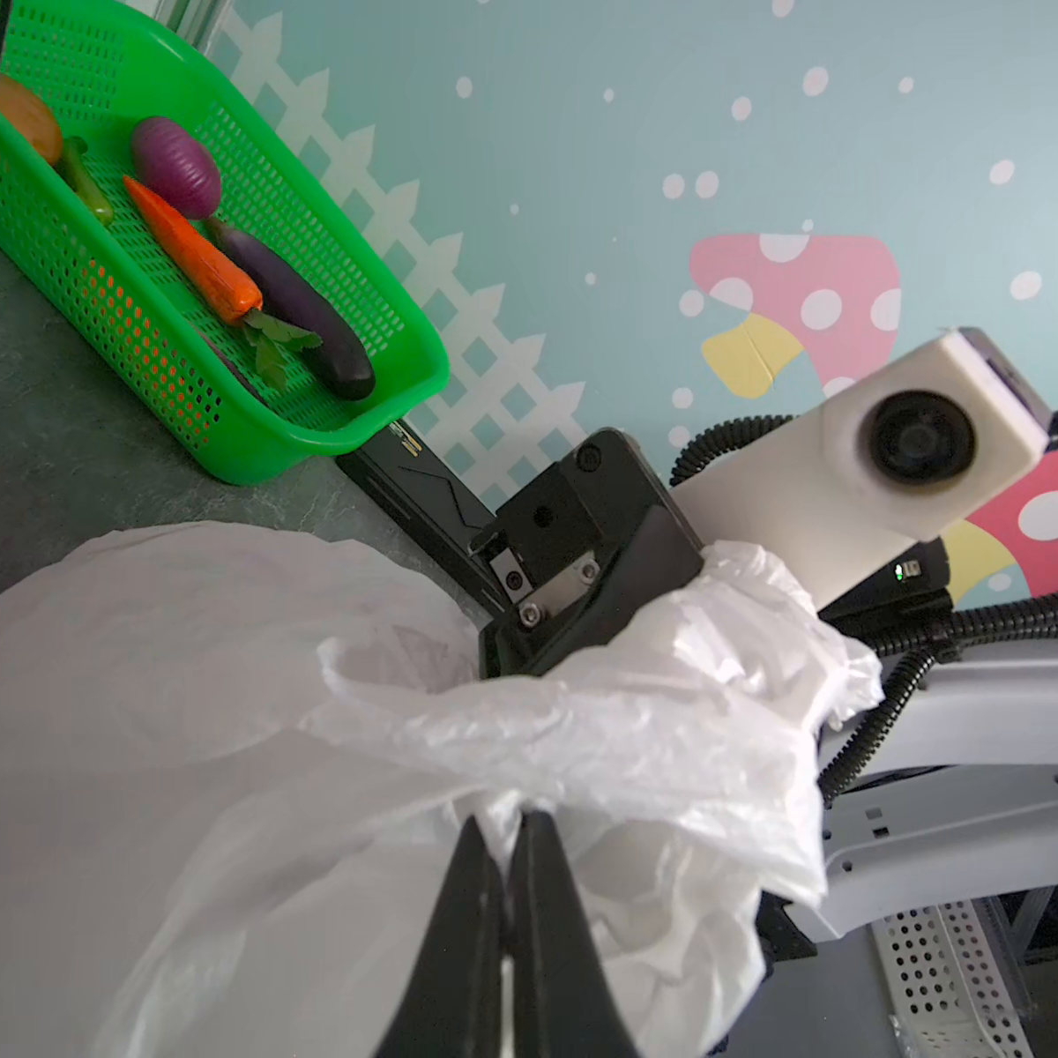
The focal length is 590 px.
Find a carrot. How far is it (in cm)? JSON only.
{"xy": [221, 280], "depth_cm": 47.1}
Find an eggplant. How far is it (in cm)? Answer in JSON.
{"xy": [339, 361], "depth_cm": 52.3}
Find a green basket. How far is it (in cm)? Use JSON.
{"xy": [109, 68], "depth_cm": 47.3}
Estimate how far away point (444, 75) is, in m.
0.525
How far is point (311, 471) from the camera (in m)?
0.484
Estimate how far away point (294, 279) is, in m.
0.526
